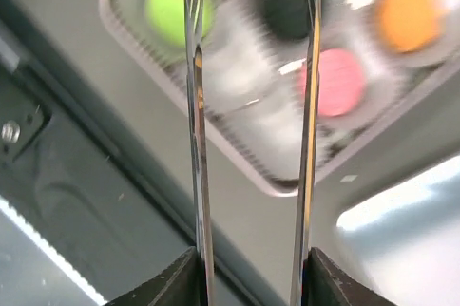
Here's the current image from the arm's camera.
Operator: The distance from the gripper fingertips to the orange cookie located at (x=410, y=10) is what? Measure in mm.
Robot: Distance from the fingertips to the orange cookie located at (x=410, y=10): 193 mm.
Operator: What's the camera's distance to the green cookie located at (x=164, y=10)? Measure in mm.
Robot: Seen from the camera, the green cookie located at (x=164, y=10) lies at a depth of 253 mm.
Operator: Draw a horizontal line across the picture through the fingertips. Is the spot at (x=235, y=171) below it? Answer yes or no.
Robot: No.
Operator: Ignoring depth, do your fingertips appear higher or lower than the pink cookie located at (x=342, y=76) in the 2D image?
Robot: In the 2D image, the fingertips appear lower than the pink cookie located at (x=342, y=76).
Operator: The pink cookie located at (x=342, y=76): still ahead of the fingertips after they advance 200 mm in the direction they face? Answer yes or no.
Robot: no
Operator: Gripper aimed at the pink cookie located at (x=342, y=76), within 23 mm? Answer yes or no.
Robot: no
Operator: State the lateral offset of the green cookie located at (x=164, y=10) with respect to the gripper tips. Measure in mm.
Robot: Compared with the fingertips, the green cookie located at (x=164, y=10) sits off to the side by 63 mm to the left.
